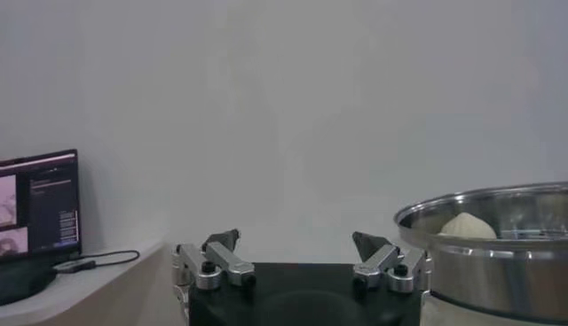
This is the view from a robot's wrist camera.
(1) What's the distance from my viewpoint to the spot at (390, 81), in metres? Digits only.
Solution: 0.68
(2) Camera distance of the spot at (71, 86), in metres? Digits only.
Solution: 0.72
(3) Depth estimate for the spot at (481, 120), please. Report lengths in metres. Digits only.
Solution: 0.67
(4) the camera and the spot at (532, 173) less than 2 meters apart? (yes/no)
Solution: yes
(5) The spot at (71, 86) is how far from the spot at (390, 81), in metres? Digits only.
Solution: 0.78
